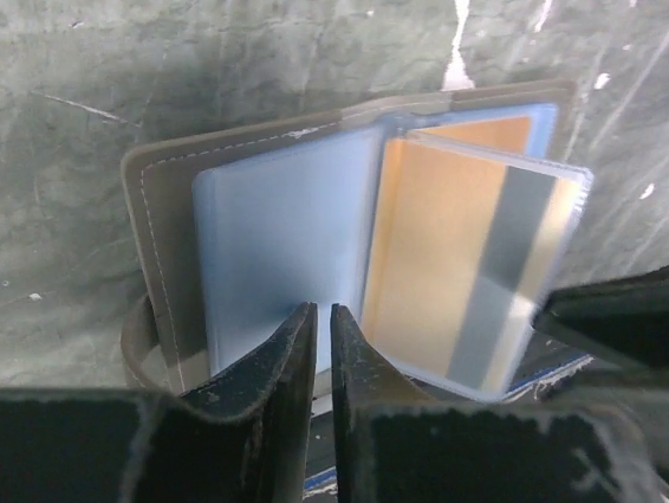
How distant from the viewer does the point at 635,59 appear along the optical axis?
7.50 inches

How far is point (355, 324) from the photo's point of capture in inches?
4.93

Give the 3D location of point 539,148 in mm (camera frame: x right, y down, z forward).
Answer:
(76, -38, 170)

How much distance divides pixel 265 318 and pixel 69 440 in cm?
10.3

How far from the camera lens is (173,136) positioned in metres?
0.115

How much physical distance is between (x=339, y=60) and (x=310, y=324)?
0.236 feet

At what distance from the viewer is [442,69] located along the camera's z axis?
0.474ft

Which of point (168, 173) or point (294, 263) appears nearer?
point (168, 173)

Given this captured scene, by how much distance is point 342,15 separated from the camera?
0.120m

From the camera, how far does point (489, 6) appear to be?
0.141 metres

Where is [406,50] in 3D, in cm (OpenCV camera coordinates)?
(2.1, -5.9, 13.5)

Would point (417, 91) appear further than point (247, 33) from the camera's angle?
Yes

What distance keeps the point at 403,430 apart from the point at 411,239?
11.7 cm

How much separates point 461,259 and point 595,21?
106 mm

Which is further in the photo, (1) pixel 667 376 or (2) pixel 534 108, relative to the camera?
(2) pixel 534 108

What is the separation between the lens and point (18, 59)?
92mm

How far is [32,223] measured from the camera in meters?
0.109

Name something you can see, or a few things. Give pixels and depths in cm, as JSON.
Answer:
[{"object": "credit cards", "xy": [437, 266], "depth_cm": 14.8}]
